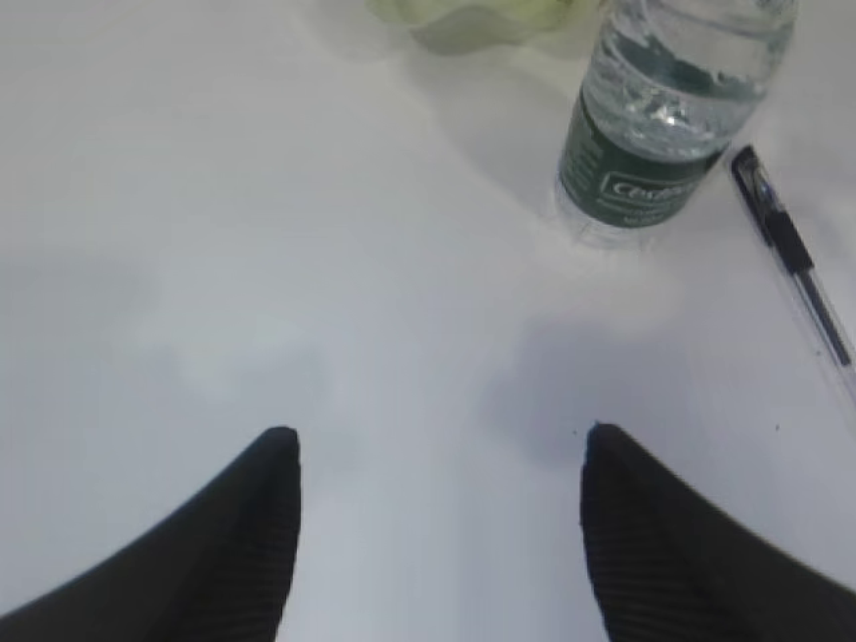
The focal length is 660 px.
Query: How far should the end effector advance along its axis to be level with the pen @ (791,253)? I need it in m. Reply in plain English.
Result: The pen @ (791,253) lies ahead of the gripper tips, along the gripper axis, by 0.190 metres.
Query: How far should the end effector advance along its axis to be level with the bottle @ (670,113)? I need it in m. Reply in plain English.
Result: The bottle @ (670,113) lies ahead of the gripper tips, along the gripper axis, by 0.122 metres.
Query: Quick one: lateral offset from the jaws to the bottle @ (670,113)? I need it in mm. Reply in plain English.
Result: To line the gripper up with the bottle @ (670,113), it needs to move 76 millimetres right.
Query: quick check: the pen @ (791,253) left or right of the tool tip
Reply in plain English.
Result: To grasp the pen @ (791,253), the jaws have to slide right.
